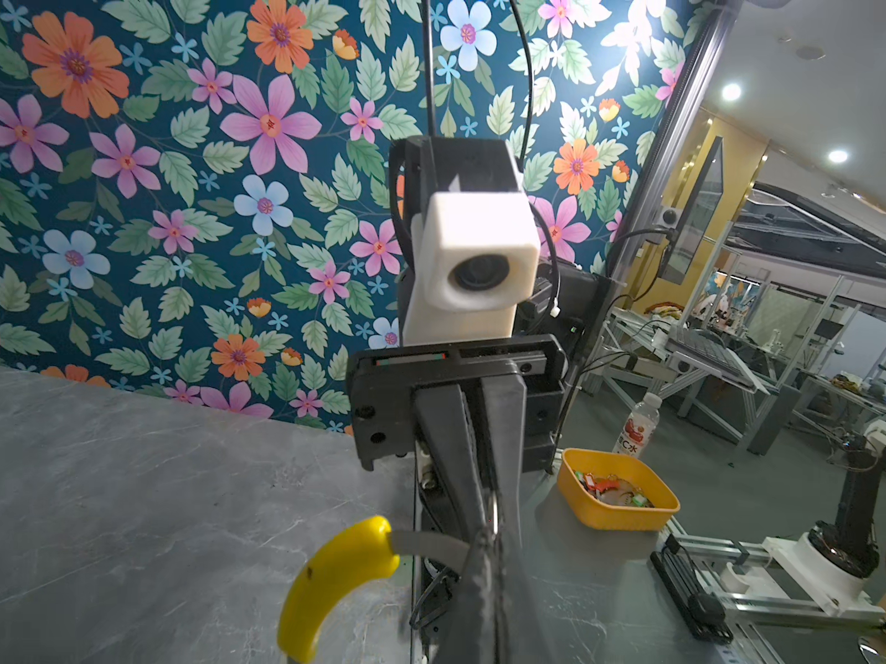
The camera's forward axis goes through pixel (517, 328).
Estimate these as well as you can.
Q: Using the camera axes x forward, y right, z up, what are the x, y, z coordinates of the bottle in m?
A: [0.909, 0.355, -0.195]
